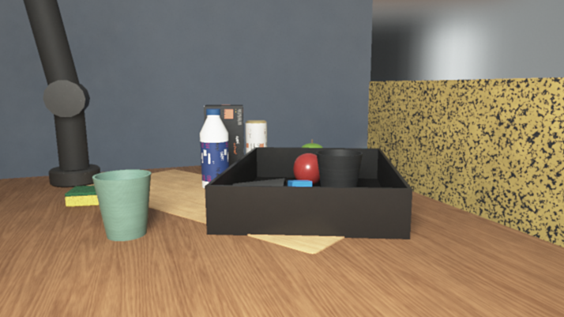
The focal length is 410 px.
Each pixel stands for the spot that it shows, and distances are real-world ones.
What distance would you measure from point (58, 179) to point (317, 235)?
631mm

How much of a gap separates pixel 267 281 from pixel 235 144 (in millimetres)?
618

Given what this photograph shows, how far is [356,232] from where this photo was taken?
23.55 inches

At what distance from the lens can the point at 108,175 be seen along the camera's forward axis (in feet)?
2.098

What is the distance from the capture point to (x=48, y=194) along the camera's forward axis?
881 mm

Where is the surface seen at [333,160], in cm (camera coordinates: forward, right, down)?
(75.7, 9.5, 0.5)

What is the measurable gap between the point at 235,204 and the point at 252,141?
1.416 feet

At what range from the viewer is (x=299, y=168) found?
0.886 m

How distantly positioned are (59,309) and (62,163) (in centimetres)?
60.1

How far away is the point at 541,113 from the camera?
75.7cm

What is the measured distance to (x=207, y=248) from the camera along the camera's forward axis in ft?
1.877

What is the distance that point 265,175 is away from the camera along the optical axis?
3.307 feet

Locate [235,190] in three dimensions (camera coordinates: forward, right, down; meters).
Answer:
(0.609, -0.067, 0.047)

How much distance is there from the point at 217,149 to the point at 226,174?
0.597 ft

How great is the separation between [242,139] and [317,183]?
24.1 cm

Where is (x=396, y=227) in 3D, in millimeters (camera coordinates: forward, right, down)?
(590, 166, 100)

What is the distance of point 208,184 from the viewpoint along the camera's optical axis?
0.621 m

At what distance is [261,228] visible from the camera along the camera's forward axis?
2.015ft
